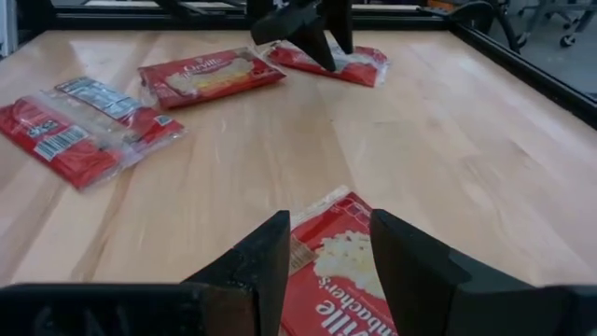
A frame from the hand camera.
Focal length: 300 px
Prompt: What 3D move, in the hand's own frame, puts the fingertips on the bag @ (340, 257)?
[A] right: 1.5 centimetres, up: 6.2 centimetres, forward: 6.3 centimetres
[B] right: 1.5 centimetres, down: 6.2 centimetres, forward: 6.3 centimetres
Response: B

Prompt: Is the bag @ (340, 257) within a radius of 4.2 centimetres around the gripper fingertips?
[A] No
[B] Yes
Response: A

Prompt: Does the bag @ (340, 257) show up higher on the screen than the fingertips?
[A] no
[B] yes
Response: A

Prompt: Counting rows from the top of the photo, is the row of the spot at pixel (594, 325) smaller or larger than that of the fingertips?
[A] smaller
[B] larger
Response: B

